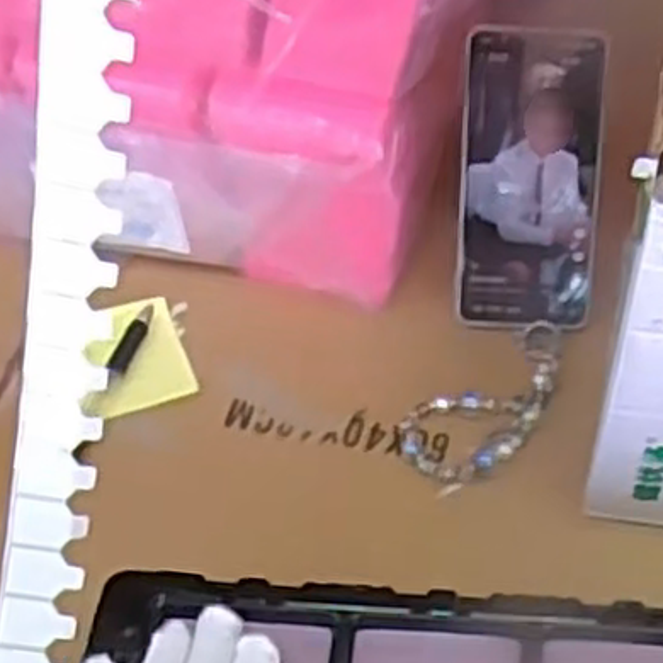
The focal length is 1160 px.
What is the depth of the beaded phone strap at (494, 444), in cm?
63.7
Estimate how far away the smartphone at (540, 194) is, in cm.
65.2
